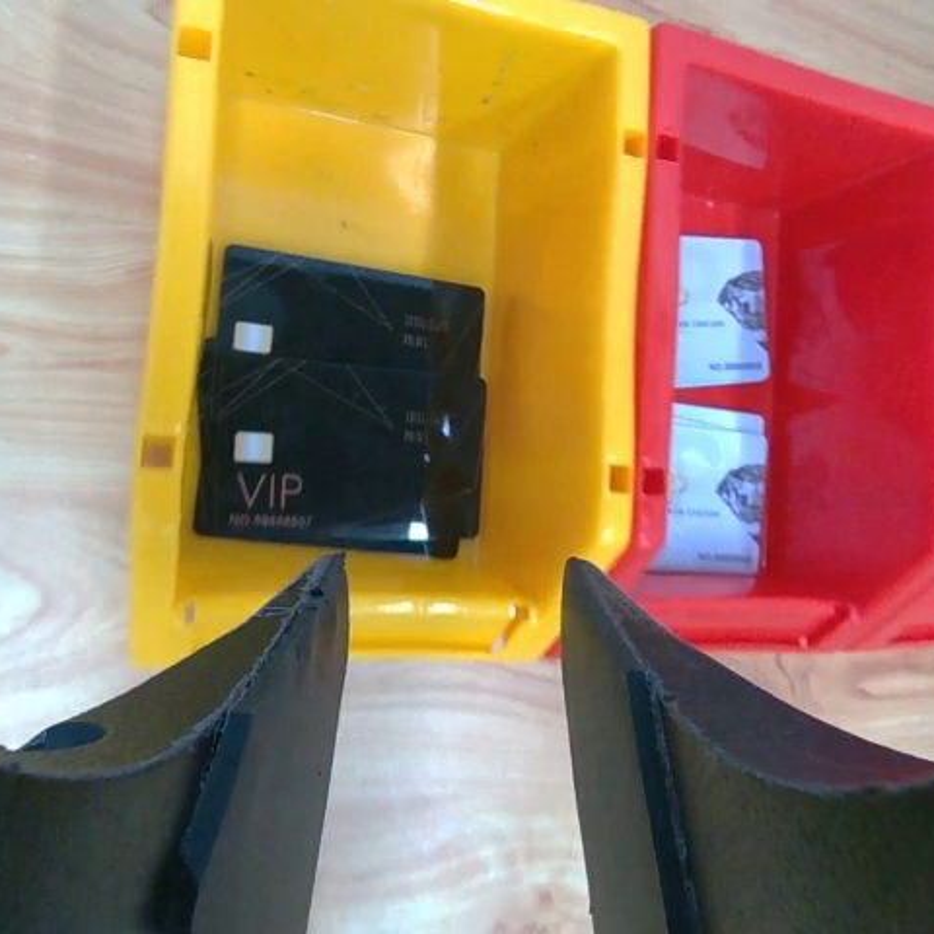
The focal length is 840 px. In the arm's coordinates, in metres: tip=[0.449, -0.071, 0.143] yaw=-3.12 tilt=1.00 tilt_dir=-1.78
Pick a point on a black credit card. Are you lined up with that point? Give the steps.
Black credit card: at (310, 310)
Where the gripper would land if lowered vertically: (316, 556)
Offset right in the picture: about -0.005 m
Offset up in the picture: about 0.076 m
Picture right, in the arm's axes = (cos(yaw), sin(yaw)) = (cos(-3.12), sin(-3.12)) = (-1.000, -0.022)
Picture up, in the arm's axes = (-sin(yaw), cos(yaw)) = (0.022, -1.000)
Move = offset right * picture right + offset up * picture up = -0.005 * (-1.000, -0.022) + 0.076 * (0.022, -1.000) = (0.007, -0.076) m
Target = tip + move = (0.449, -0.071) + (0.007, -0.076) = (0.456, -0.147) m
Length of the move = sqrt(0.007^2 + (-0.076)^2) = 0.076 m
Lined up (within 0.02 m)? 0.076 >= 0.02, so no
